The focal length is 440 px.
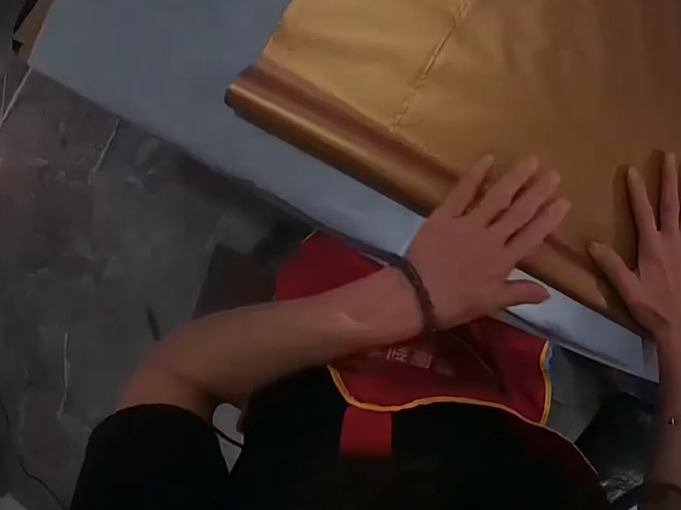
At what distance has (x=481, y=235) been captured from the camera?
306 millimetres

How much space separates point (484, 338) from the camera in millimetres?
446

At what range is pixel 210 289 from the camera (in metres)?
0.644

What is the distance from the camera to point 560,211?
0.309 metres

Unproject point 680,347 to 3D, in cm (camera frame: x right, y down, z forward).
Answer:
(28.7, 8.5, 28.5)

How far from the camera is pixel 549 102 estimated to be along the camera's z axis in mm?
318

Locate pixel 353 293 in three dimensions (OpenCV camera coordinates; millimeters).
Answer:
(9, 26, 300)

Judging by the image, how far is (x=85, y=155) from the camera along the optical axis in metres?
0.947

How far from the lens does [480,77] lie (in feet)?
1.058

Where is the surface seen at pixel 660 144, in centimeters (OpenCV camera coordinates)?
(28.0, -9.5, 30.1)

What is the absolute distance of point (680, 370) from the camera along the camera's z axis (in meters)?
0.281

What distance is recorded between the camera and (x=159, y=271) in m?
1.005
